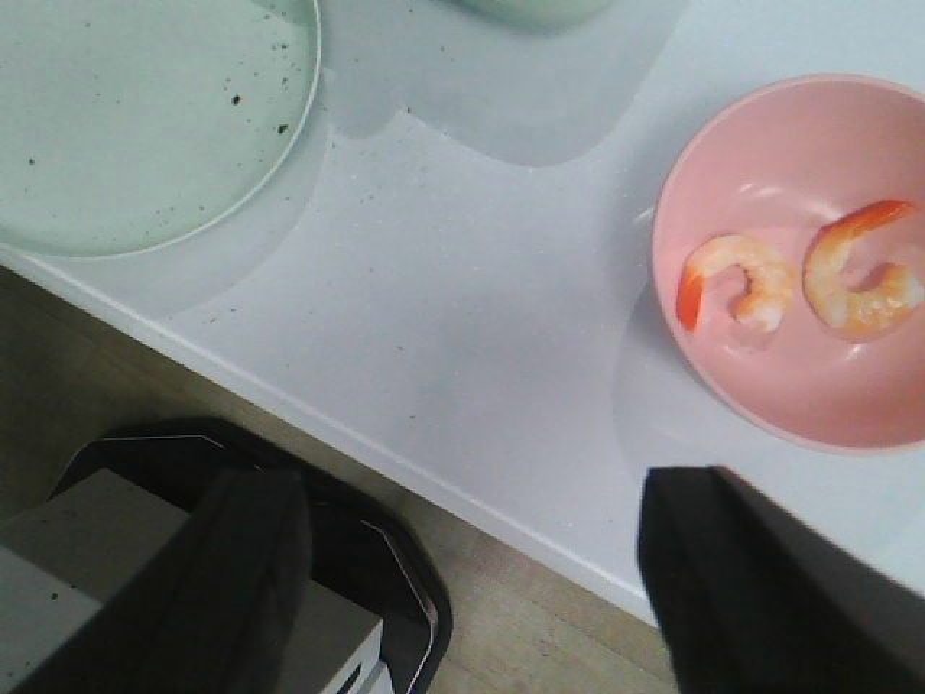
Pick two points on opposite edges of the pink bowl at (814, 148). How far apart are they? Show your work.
Actual size ~ 12.3 cm
Edge pixels: (788, 80), (788, 438)
Apparent size = 438 - 80 = 358 px
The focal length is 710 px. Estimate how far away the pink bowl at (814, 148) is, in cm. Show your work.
Distance = focal length * actual size / apparent size = 710 * 12.3 / 358 = 24.4 cm
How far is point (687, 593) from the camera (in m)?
0.089
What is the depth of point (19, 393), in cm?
104.6
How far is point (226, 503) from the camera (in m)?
0.096
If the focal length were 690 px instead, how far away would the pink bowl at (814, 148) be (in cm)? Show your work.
Distance = focal length * actual size / apparent size = 690 * 12.3 / 358 = 23.7 cm
